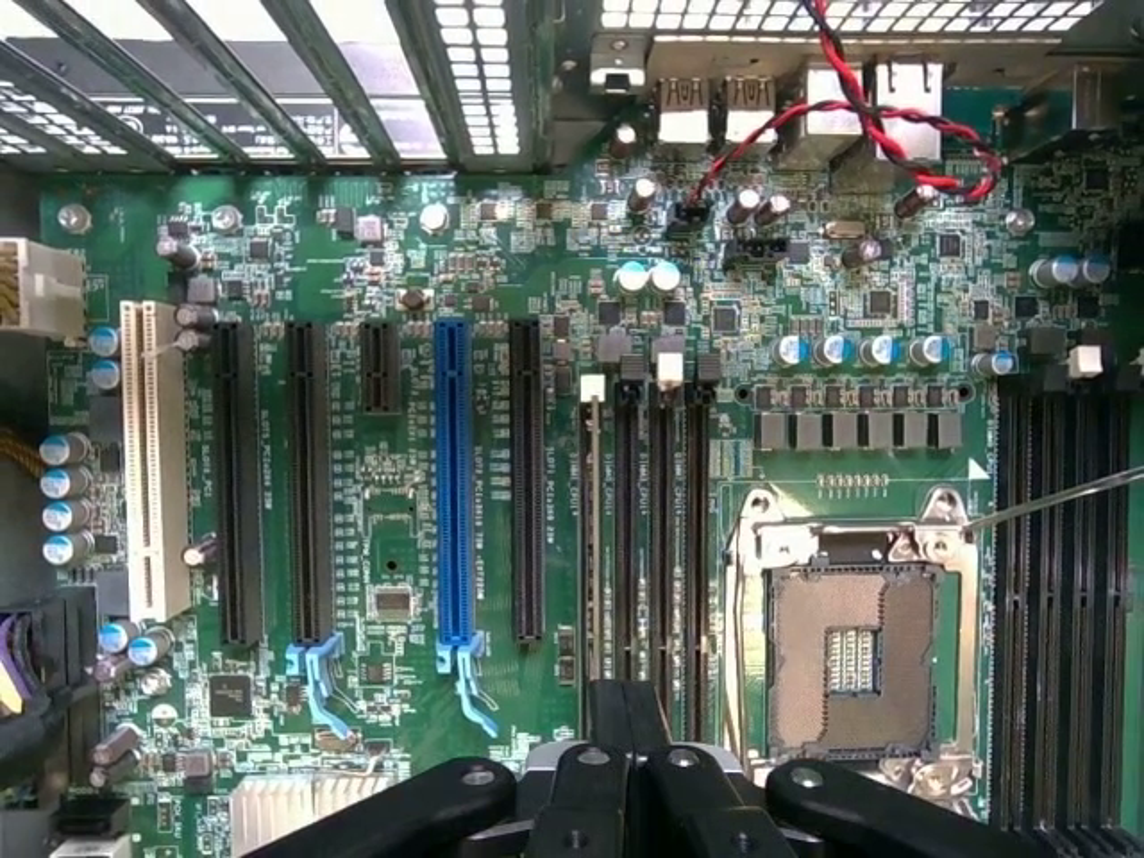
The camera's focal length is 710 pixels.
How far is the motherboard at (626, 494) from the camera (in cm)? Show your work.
Actual size ~ 29.6 cm
Edges: (55, 510), (1075, 482)
Size in the image = sqrt((1075 - 55)**2 + (510 - 482)**2) = 1020 px
Distance from the camera = focal length * actual size / size in the image = 710 * 29.6 / 1020 = 20.6 cm
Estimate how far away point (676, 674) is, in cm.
20.8
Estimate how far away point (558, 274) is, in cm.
20.5
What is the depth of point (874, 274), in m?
0.208
